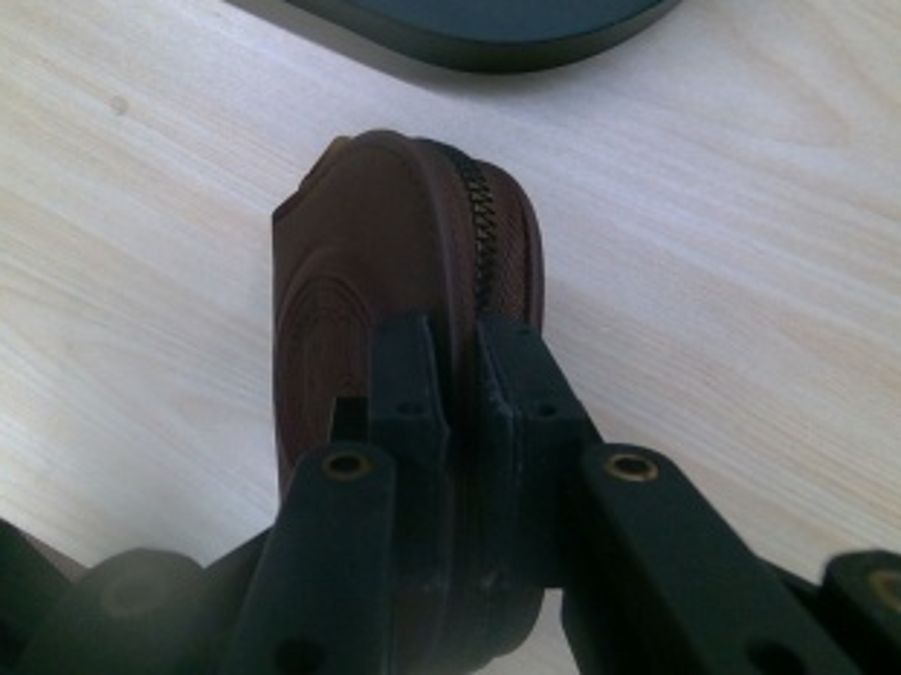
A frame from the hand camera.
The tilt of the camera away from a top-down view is 8°.
